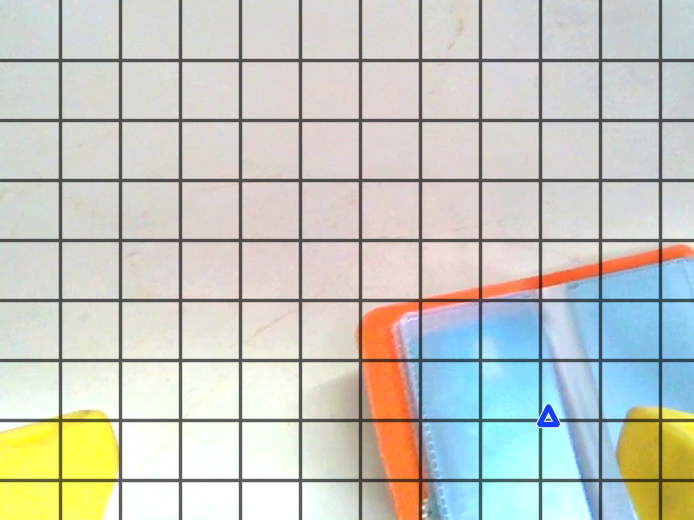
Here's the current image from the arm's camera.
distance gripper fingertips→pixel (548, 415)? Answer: 7.2 cm.
